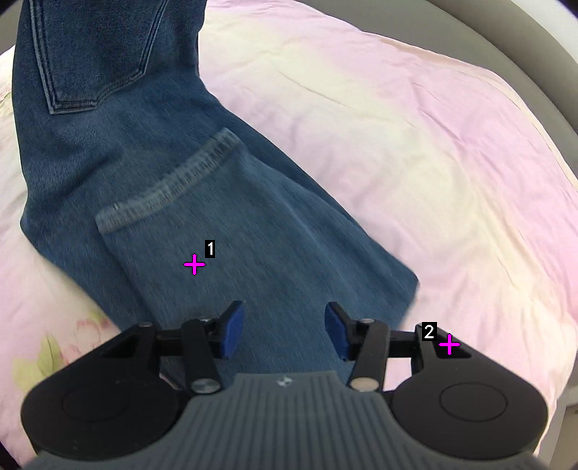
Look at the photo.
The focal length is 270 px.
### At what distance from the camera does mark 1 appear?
It's 187mm away.

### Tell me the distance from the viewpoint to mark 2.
73mm, roughly.

